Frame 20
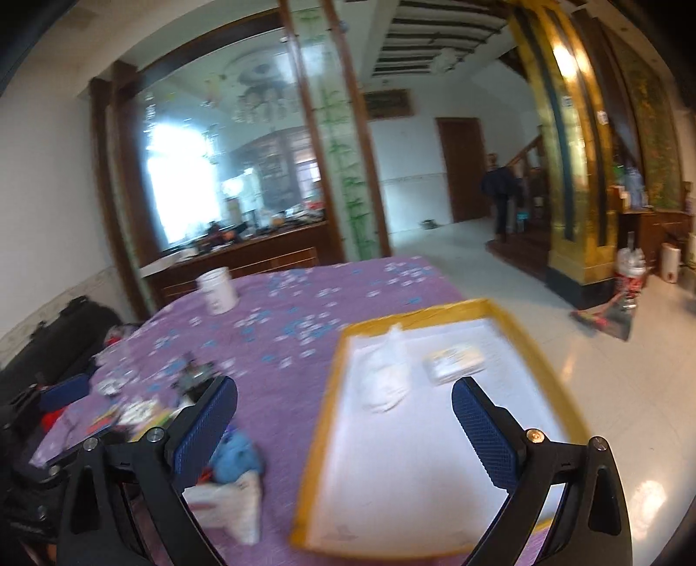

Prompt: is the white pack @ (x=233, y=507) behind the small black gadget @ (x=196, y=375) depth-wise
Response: no

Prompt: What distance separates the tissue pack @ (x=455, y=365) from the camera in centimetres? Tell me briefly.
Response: Somewhere near 28.7 centimetres.

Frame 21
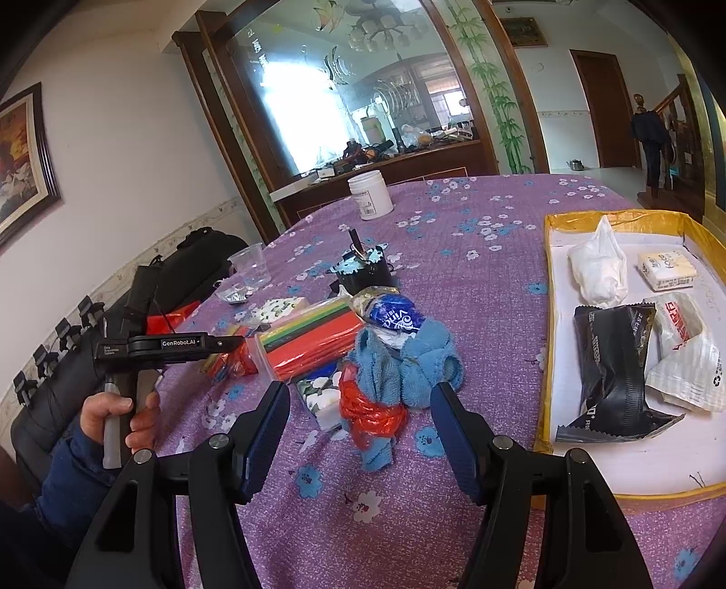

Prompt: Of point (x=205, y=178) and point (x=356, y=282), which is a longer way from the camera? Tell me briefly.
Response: Looks like point (x=205, y=178).

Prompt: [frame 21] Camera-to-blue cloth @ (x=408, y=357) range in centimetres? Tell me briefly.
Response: The blue cloth @ (x=408, y=357) sits about 18.1 centimetres away.

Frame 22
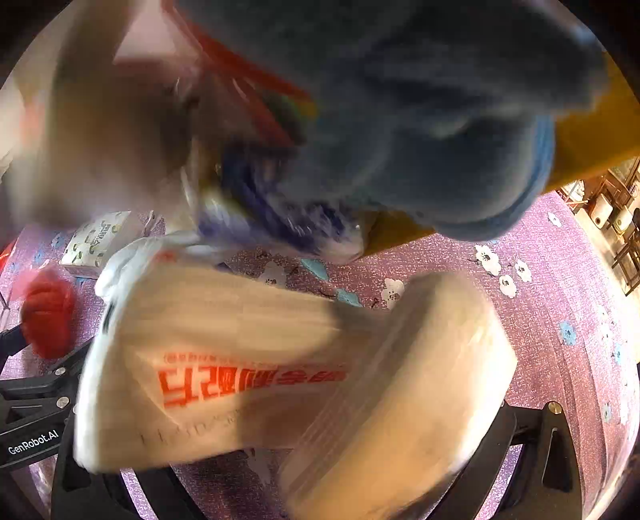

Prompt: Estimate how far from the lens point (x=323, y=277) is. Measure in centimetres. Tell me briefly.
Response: Roughly 13.5 centimetres.

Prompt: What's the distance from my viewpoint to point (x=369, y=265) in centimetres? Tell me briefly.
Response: The depth is 13.9 centimetres.

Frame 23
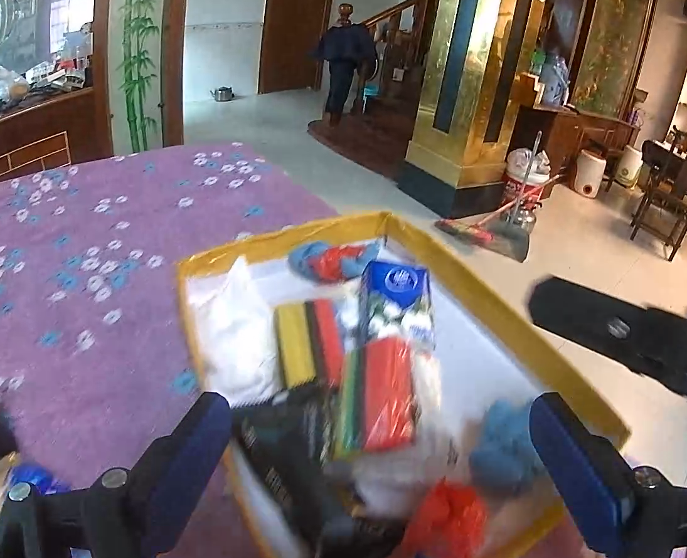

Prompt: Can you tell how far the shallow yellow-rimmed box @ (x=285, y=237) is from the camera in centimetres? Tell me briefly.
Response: It's about 37.1 centimetres away.

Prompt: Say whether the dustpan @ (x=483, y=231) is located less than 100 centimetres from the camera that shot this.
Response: no

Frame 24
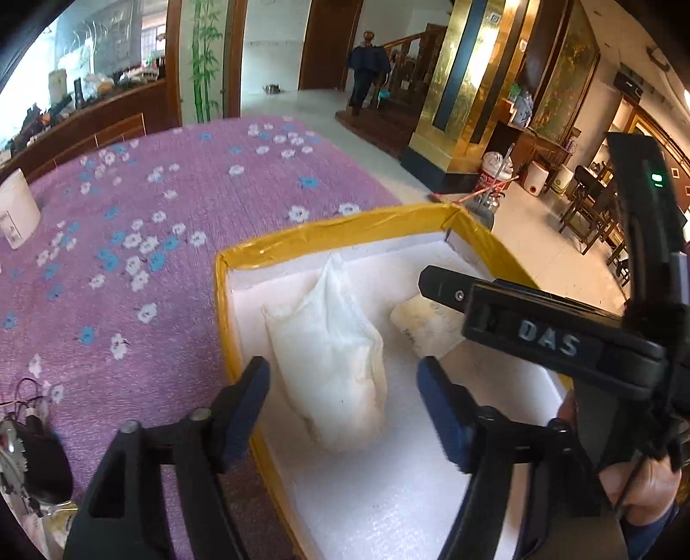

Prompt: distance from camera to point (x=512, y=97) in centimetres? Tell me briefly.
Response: I'd say 133.9 centimetres.

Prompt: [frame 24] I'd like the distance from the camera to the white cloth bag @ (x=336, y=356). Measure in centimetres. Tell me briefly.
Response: About 14.7 centimetres.

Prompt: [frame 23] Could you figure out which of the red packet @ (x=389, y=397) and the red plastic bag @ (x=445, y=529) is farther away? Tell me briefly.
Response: That's the red packet.

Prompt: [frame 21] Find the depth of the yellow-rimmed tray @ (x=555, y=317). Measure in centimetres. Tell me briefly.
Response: The camera is 15.1 centimetres from the yellow-rimmed tray @ (x=555, y=317).

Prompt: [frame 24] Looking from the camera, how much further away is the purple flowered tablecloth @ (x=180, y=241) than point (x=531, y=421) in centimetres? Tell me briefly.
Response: 6.9 centimetres.

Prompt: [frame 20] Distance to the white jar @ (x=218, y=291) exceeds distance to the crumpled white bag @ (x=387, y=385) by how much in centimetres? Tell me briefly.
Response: 37.2 centimetres farther.

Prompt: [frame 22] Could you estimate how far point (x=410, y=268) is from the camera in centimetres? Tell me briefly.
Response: The camera is 14.0 centimetres from point (x=410, y=268).

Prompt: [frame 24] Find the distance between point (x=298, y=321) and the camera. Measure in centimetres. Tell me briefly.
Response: Looks like 15.9 centimetres.

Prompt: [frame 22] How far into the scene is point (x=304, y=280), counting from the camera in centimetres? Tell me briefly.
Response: I'd estimate 13.3 centimetres.

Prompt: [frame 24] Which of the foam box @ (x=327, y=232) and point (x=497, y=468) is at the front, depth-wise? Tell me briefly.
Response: Point (x=497, y=468) is nearer the lens.

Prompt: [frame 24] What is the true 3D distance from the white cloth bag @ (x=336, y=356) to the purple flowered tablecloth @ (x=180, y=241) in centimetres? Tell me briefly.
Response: ~19.3 centimetres

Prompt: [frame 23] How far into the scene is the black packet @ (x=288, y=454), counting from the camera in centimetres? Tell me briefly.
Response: 19.4 centimetres.

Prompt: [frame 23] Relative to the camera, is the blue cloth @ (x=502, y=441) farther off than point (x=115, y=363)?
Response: no

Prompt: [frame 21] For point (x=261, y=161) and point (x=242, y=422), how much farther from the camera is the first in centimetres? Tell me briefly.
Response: About 136.2 centimetres further away.

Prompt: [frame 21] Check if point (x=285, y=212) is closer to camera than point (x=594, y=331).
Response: no

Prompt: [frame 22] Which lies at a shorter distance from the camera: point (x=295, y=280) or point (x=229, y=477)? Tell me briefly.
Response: point (x=229, y=477)

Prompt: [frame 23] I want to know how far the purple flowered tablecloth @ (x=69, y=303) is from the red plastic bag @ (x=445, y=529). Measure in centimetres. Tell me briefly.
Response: It comes to 38.2 centimetres.

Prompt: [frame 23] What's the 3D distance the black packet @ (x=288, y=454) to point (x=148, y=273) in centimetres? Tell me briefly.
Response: That's roughly 27.2 centimetres.

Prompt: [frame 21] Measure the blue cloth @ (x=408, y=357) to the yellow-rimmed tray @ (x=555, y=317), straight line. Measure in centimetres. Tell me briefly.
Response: Close to 10.5 centimetres.

